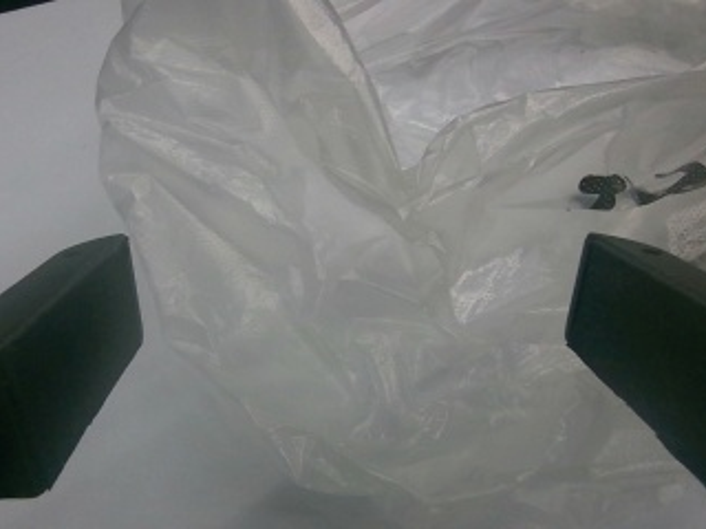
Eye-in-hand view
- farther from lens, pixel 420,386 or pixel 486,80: Pixel 486,80
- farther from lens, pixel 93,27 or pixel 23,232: Pixel 93,27
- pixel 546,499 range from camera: 12cm
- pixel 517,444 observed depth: 12cm
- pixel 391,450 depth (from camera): 12cm
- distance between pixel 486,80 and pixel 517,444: 21cm
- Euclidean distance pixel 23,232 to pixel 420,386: 17cm
